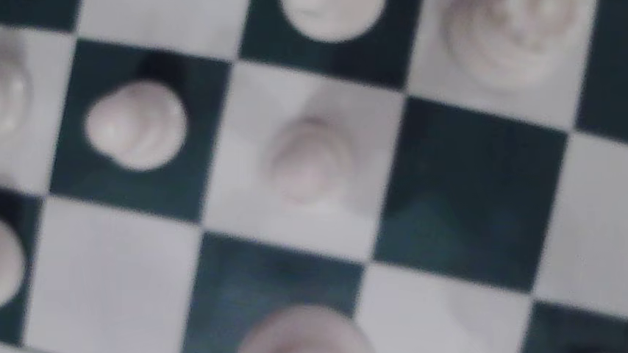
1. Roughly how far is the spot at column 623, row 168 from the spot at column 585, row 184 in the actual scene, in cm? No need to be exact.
1 centimeter
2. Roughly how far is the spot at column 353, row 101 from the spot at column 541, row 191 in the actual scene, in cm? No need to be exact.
5 centimeters
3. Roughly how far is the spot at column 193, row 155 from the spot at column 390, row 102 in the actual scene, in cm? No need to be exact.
4 centimeters
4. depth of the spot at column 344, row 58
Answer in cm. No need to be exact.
19 centimeters
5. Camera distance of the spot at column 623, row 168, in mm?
191 millimeters
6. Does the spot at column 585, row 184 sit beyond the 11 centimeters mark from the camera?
yes
